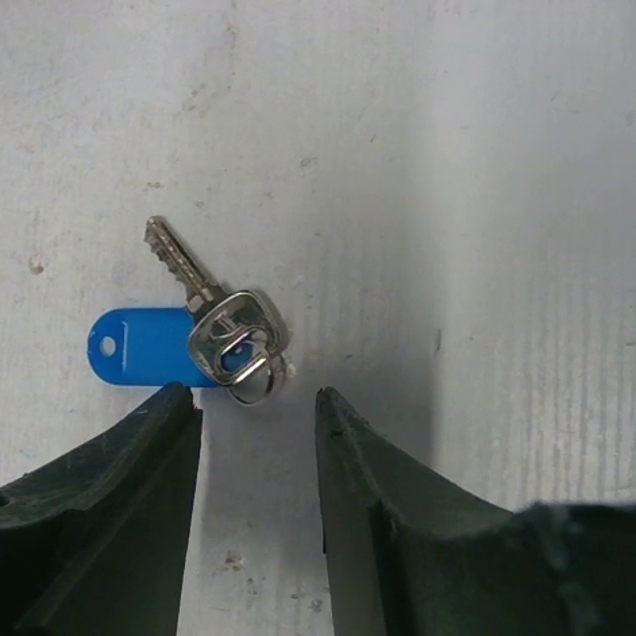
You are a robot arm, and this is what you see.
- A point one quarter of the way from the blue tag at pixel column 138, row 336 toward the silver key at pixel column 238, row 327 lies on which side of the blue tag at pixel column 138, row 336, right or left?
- right
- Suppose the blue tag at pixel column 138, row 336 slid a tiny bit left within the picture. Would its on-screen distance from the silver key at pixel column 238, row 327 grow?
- yes
